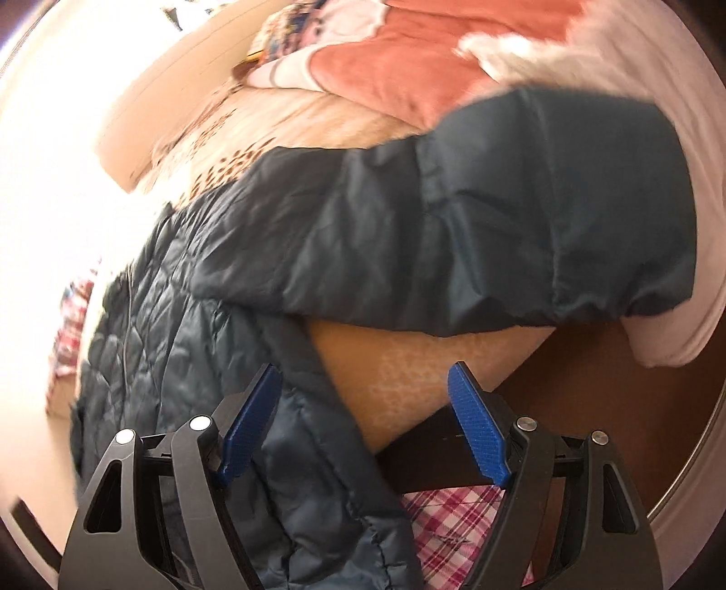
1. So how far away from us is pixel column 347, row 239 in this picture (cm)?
The camera is 18.5 cm from pixel column 347, row 239.
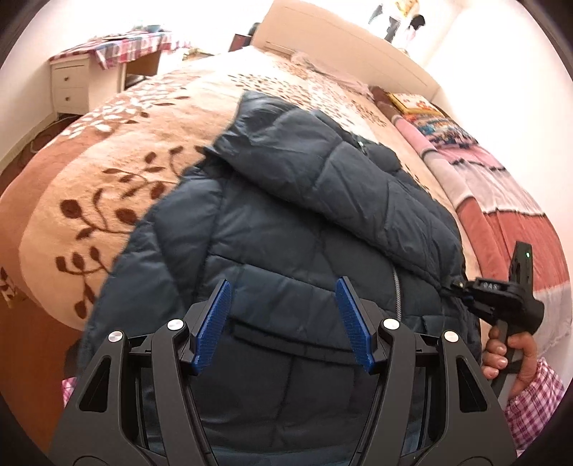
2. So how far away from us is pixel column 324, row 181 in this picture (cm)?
The camera is 21.8 cm from pixel column 324, row 181.
